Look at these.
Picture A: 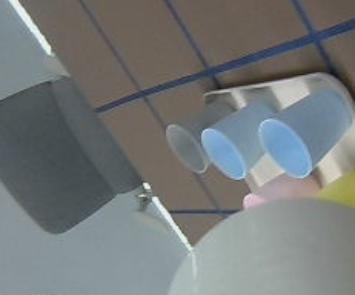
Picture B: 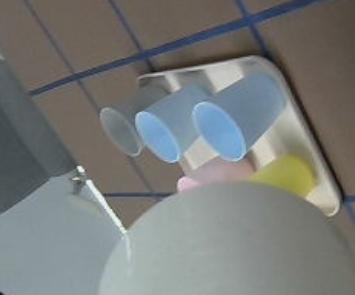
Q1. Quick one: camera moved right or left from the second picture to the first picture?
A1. left

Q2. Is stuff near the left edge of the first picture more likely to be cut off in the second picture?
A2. yes

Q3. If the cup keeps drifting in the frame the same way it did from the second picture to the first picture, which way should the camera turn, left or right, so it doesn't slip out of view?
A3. right

